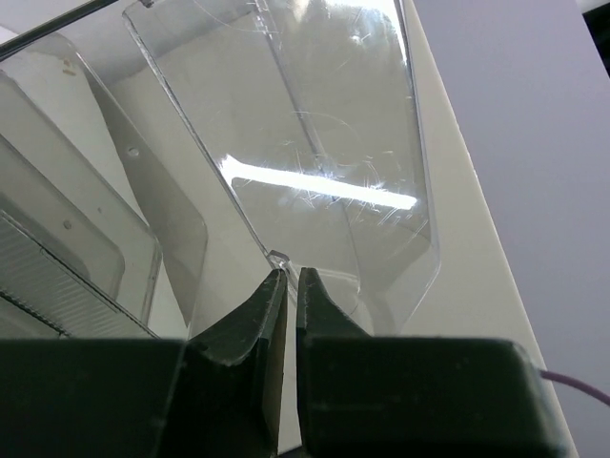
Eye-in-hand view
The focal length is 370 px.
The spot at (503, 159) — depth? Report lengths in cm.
approx. 67.7 cm
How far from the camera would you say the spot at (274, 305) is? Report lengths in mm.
approx. 102 mm
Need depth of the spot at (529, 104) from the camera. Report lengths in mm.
approx. 678 mm
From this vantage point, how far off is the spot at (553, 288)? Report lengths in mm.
approx. 663 mm
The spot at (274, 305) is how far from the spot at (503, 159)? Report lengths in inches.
approx. 27.5 in
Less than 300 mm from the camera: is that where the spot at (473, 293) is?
no
